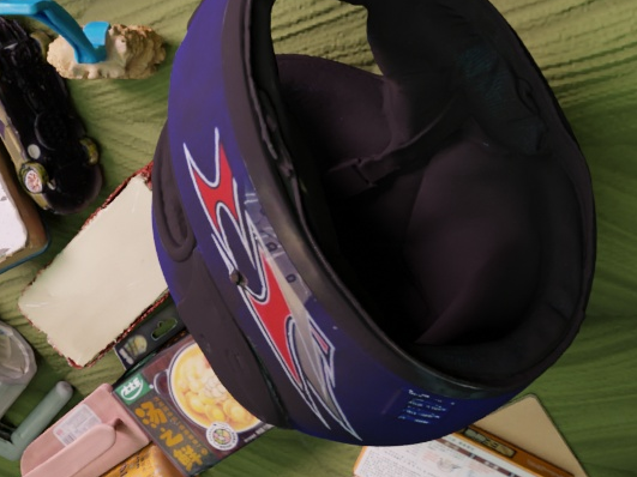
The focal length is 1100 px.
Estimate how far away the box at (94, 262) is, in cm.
86.5
